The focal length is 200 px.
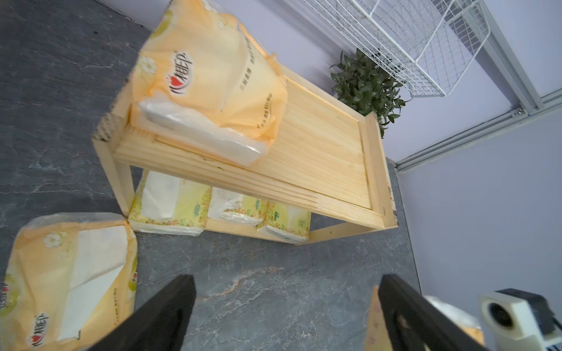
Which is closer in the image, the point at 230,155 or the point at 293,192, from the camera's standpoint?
the point at 230,155

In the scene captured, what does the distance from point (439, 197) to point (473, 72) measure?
39.7 cm

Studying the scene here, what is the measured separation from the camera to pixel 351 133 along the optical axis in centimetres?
30.4

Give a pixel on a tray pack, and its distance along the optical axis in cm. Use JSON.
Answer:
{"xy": [206, 76], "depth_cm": 13.9}

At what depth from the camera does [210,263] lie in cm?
33.1

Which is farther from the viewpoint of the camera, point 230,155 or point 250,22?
point 250,22

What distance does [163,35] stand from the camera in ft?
0.45

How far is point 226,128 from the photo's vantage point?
0.475 feet

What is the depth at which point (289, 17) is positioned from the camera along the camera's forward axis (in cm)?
42.3

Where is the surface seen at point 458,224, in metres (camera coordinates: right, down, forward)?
(0.578, 0.160, 0.650)

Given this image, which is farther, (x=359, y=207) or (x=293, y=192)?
(x=359, y=207)

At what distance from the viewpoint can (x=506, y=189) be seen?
58.4 centimetres

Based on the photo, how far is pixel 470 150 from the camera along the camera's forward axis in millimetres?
684

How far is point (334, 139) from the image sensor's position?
276mm

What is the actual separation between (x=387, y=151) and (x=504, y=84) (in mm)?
363

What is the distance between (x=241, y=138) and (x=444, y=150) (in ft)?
2.84

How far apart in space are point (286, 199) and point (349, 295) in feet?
1.28

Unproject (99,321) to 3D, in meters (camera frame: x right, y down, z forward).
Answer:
(-0.209, 0.158, 0.223)

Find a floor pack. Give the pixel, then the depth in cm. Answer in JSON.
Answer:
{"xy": [61, 273], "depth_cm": 21.9}
